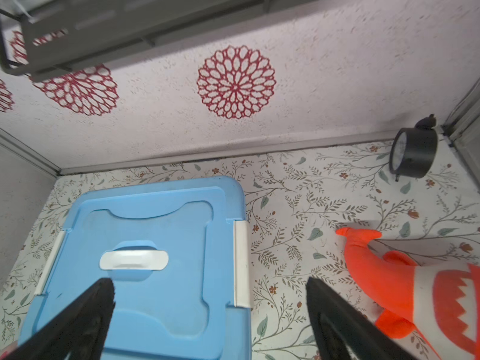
<question>Relative to the hand, does the orange plush toy fall on the left or right?</question>
<answer>right</answer>
<question>For this image, determine the depth of the orange plush toy. Measure in inches. Number only.</question>
<answer>9.7</answer>
<question>Wrist camera view: which way, up or down, to aim the gripper at the orange plush toy?</question>
<answer>down</answer>
